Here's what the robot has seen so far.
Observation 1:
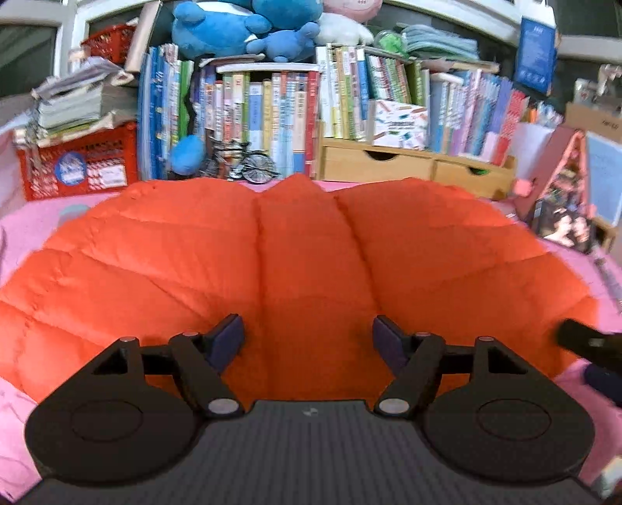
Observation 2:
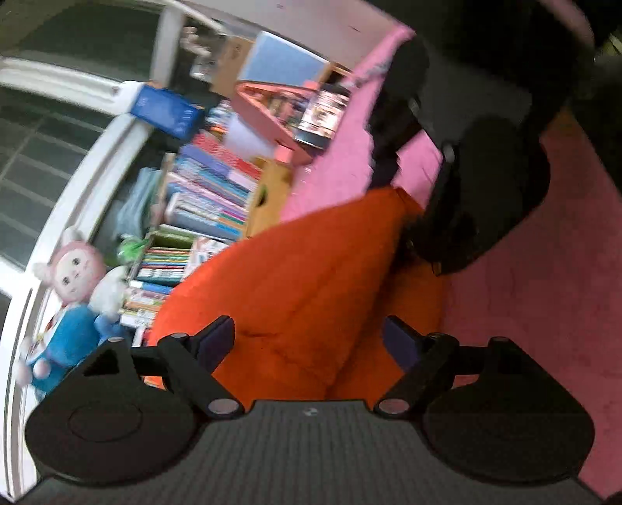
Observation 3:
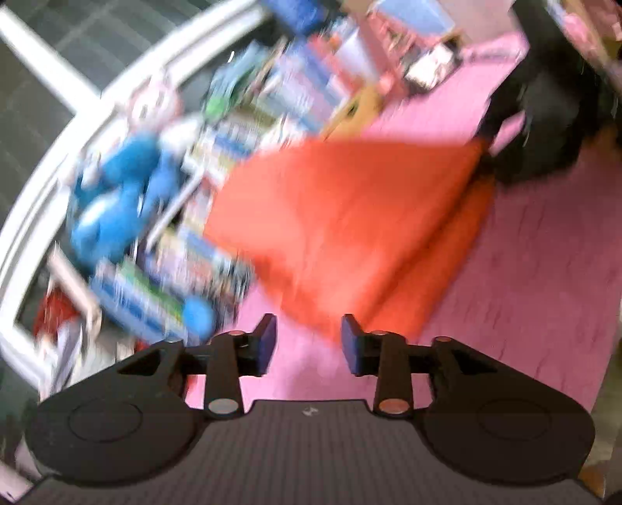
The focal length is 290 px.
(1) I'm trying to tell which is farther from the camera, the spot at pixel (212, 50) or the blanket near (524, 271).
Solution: The spot at pixel (212, 50).
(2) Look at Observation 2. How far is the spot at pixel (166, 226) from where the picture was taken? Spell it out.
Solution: Sixty-one centimetres.
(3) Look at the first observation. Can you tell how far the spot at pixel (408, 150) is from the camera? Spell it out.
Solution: Fifty-four centimetres.
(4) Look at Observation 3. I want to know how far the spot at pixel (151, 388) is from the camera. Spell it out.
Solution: Six centimetres.
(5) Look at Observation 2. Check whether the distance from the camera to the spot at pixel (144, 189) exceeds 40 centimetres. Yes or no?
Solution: Yes.
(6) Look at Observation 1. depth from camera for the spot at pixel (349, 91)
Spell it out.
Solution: Fifty-four centimetres.
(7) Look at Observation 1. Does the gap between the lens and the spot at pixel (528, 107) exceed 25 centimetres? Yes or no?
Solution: Yes.
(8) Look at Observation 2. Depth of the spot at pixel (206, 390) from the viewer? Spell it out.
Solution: Seven centimetres.
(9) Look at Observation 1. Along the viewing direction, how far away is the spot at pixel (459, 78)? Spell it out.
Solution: Forty-eight centimetres.
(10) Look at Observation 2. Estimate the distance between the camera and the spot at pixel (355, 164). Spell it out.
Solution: Forty-three centimetres.
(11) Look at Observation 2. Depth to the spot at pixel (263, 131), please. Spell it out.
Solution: Sixty-four centimetres.
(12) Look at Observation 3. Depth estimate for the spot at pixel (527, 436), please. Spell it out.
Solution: Four centimetres.
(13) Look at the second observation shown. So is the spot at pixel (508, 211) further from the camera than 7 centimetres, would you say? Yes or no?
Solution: Yes.
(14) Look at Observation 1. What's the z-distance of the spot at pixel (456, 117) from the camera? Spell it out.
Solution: Fifty-two centimetres.
